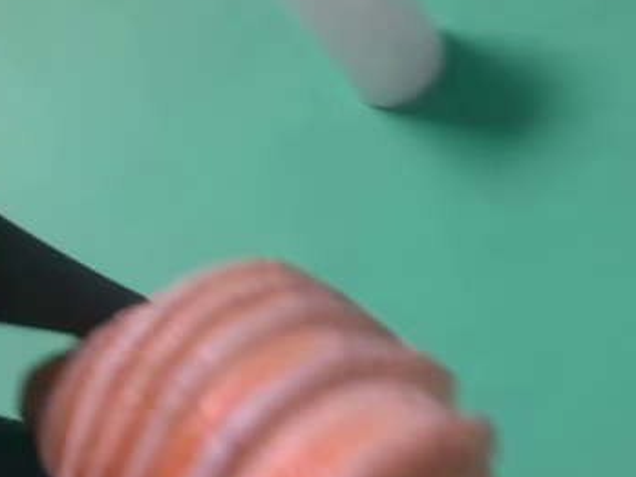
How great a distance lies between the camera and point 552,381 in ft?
1.328

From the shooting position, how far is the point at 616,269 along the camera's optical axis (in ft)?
1.373

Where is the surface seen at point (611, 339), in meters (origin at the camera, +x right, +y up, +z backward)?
(0.109, -0.037, -0.402)

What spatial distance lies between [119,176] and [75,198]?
0.100 ft

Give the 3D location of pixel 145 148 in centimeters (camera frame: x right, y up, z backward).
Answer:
(-9.6, 5.0, -63.1)

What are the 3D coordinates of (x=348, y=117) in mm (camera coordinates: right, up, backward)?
(15, 61, -556)

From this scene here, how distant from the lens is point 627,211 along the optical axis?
0.433 meters

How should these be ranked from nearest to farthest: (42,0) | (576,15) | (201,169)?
(576,15), (201,169), (42,0)

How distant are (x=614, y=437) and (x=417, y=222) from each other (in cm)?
14.8

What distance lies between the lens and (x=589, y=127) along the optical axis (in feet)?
1.540

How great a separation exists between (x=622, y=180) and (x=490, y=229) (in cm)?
5.9

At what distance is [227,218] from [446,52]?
137 mm

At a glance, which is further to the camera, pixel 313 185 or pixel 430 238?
pixel 313 185

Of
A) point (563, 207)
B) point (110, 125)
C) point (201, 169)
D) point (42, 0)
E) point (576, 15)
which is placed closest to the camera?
point (563, 207)

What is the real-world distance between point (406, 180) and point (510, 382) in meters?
0.130

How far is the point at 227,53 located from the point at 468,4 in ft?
0.508

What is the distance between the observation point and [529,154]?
0.478m

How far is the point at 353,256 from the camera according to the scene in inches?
19.60

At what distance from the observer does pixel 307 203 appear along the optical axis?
1.753 ft

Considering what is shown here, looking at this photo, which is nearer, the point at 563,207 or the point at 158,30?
the point at 563,207

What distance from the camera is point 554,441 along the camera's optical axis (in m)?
0.389

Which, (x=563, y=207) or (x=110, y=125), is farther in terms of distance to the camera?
(x=110, y=125)

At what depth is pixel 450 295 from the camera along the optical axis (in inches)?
17.92
